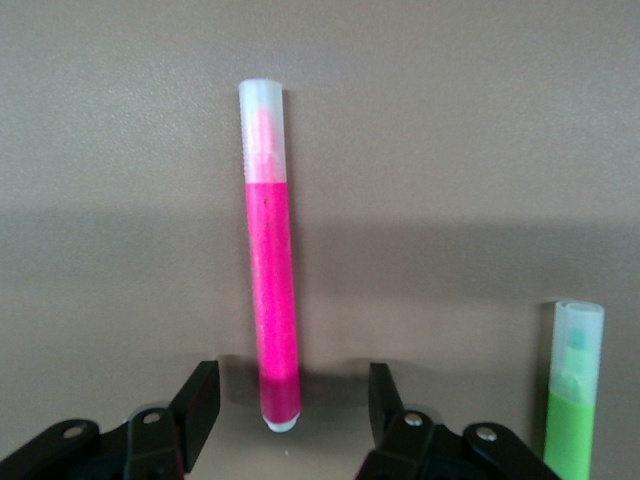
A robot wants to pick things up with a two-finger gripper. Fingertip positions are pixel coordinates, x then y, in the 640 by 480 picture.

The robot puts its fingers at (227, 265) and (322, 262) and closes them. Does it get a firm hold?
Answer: Yes

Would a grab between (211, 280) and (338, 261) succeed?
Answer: Yes

